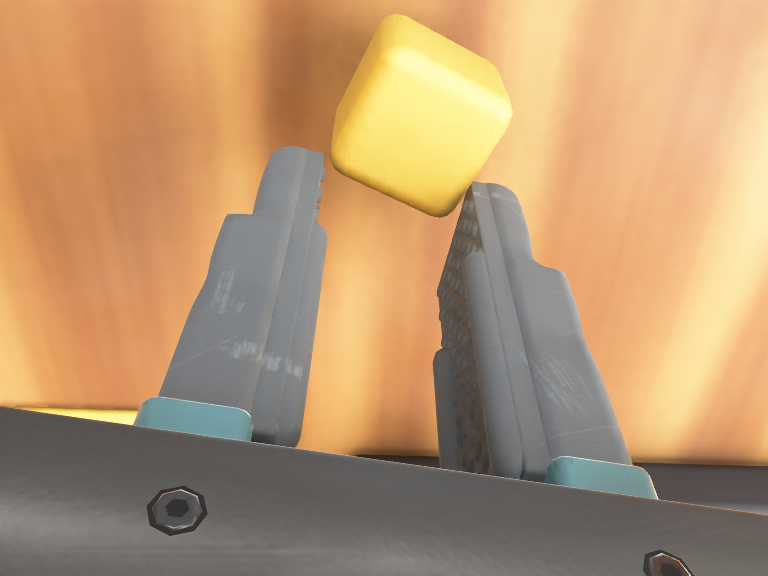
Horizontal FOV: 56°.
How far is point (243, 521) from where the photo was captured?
6.0 cm

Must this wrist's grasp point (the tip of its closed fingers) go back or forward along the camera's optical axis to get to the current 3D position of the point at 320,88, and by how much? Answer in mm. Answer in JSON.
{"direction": "forward", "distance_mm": 18}

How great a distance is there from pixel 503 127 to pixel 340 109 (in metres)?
0.036

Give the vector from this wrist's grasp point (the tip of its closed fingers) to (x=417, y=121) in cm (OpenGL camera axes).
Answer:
(0.6, 1.7, 2.0)

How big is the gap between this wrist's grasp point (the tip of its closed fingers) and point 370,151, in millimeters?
21

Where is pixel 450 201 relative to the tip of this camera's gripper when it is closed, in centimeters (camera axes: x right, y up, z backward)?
(1.3, 0.4, 1.0)

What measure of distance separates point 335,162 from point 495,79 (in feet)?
0.116

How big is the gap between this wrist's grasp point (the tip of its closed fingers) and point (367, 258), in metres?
0.046

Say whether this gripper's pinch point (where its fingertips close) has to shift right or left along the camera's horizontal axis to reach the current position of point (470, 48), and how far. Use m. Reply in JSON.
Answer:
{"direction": "right", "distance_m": 0.020}

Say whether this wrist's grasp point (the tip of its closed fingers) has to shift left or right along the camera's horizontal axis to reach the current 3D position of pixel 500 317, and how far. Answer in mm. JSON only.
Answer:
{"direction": "right", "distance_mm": 17}

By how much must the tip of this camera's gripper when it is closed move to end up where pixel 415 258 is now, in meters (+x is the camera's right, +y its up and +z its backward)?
(0.008, -0.005, -0.046)

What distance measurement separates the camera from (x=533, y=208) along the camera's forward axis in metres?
0.189

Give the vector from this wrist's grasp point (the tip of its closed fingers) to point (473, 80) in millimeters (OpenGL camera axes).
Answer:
(16, 25, 20)

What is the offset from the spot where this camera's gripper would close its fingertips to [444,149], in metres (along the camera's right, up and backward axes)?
(0.011, 0.013, 0.016)

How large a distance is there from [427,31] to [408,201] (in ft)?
0.113

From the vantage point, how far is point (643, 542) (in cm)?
6.7

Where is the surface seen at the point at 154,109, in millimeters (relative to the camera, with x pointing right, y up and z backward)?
(-55, 43, -175)

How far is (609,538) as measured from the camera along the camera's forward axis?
2.61 inches

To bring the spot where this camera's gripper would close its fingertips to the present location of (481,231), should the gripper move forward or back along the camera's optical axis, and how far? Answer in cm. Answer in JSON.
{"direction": "back", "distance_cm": 2.3}

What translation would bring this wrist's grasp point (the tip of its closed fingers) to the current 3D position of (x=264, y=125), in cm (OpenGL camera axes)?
(-2.9, 2.6, -2.4)
